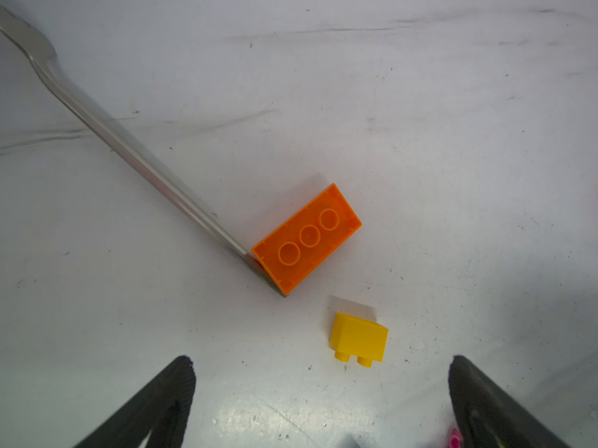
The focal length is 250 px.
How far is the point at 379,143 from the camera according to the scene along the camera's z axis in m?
0.183

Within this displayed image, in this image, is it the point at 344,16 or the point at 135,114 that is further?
the point at 344,16

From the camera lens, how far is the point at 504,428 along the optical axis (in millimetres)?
60

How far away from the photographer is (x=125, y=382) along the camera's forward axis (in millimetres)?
132

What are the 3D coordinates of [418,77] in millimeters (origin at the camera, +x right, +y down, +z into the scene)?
(98, -112, 198)

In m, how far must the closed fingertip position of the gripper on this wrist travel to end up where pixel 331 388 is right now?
0.079

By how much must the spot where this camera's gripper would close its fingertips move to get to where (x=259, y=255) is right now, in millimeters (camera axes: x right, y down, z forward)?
(-30, -34, 51)

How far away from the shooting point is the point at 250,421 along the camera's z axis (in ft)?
0.474

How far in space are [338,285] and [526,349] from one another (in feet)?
0.592

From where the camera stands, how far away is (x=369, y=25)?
0.629ft

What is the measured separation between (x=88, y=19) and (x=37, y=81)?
0.133 feet

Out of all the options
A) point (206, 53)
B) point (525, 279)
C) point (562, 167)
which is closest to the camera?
point (206, 53)

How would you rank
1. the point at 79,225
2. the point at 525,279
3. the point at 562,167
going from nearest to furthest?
the point at 79,225 < the point at 525,279 < the point at 562,167

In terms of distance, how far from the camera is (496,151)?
212 mm

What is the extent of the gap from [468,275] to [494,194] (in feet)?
0.239

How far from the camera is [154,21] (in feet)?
0.506

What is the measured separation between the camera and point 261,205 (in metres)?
0.159

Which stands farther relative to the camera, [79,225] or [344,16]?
[344,16]

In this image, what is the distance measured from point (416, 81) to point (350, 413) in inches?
9.16

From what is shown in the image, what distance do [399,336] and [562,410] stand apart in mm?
182

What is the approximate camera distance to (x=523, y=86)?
0.753 feet

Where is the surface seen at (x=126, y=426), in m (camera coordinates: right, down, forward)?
(-0.044, 0.049, 0.068)

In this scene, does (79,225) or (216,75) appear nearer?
(79,225)

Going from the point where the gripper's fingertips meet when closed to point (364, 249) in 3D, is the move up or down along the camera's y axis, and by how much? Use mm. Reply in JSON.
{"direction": "up", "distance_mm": 34}

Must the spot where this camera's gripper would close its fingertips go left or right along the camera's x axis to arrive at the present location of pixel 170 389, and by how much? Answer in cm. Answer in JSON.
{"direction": "left", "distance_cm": 5.0}

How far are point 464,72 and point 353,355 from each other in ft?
0.780

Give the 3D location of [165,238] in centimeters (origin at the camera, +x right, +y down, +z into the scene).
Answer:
(-7.2, 0.7, 14.4)
